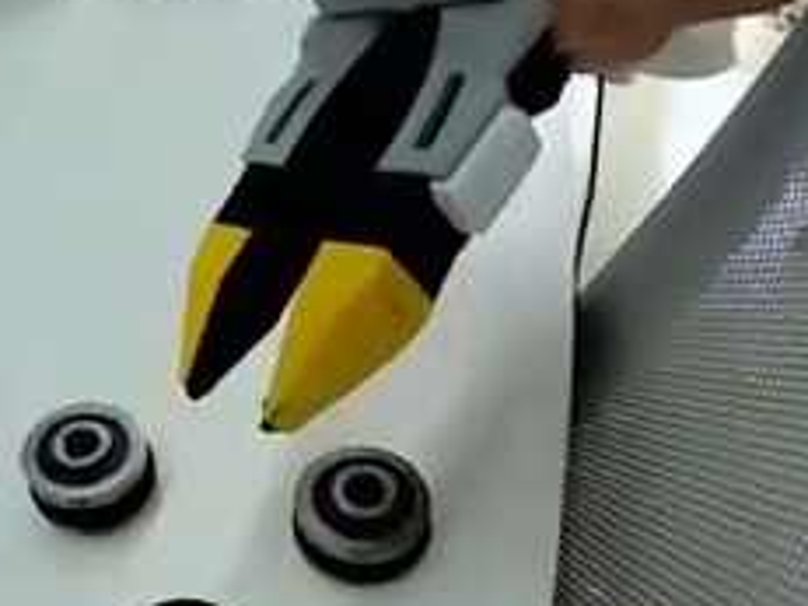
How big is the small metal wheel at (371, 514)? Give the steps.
True size ≈ 4.1 cm
Opposite edges: (295, 514), (431, 514)
Size in pixels = 431 - 295 = 136 px
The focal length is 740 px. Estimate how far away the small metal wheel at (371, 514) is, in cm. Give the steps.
Distance from the camera = focal length * true size / size in pixels = 740 * 4.1 / 136 = 22.3 cm
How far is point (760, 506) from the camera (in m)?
0.19
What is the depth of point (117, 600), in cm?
20.6
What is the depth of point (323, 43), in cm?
22.6
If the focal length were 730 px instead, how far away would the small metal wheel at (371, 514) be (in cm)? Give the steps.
Distance from the camera = focal length * true size / size in pixels = 730 * 4.1 / 136 = 22.0 cm
